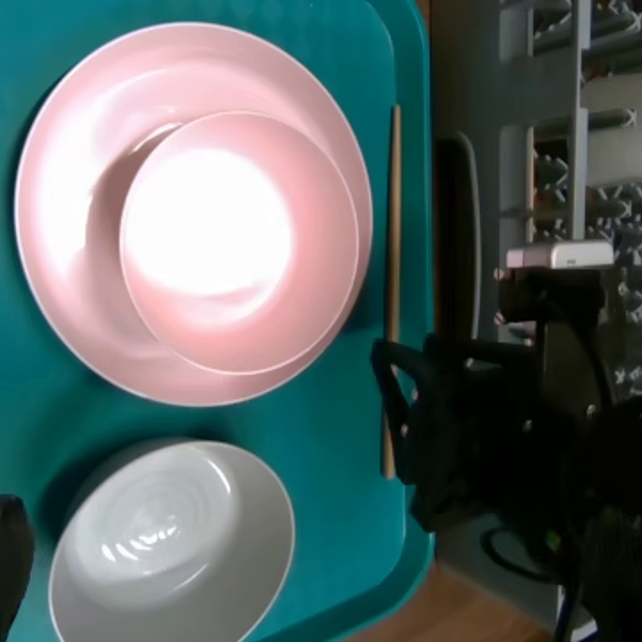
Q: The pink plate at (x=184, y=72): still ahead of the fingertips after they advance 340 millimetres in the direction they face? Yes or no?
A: no
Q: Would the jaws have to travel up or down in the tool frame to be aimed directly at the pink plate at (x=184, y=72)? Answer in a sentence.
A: For pointing at the pink plate at (x=184, y=72), the required vertical shift in the tool frame is up.
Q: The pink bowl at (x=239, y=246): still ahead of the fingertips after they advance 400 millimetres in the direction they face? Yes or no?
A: no
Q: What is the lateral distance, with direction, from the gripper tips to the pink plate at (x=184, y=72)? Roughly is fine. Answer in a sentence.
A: Centering the tool tip on the pink plate at (x=184, y=72) calls for a sideways translation of 6 centimetres left.
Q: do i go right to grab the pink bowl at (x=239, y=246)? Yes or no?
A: no
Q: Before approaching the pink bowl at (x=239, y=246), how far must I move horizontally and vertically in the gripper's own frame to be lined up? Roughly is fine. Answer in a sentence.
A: To line the gripper up with the pink bowl at (x=239, y=246) in its own frame, it should move 4 centimetres left and 3 centimetres down.
